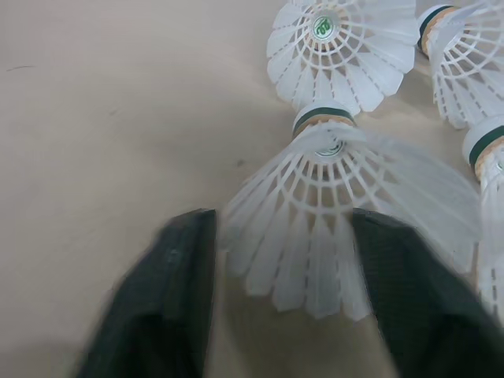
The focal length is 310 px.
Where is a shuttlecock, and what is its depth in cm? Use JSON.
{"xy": [345, 51], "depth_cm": 15.1}
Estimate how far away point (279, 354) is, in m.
0.079
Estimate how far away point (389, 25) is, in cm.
14.5
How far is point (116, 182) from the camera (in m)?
0.117
